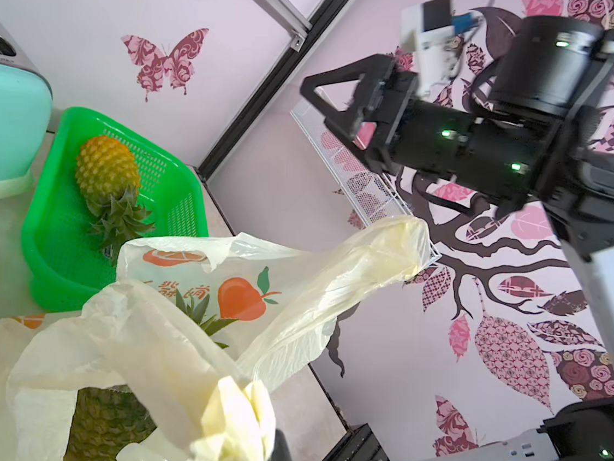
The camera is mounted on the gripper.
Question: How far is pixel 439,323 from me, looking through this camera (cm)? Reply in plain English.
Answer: The distance from the camera to pixel 439,323 comes out to 75.8 cm.

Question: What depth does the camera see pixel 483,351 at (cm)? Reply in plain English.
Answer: Pixel 483,351 is at a depth of 72.1 cm.

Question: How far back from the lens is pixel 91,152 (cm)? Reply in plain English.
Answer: The distance from the camera to pixel 91,152 comes out to 55.4 cm.

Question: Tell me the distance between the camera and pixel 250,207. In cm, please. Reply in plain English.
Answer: Along the camera's viewing axis, pixel 250,207 is 97.8 cm out.

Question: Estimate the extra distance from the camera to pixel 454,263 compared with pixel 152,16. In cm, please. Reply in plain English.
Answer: The depth of pixel 454,263 exceeds that of pixel 152,16 by 10.3 cm.

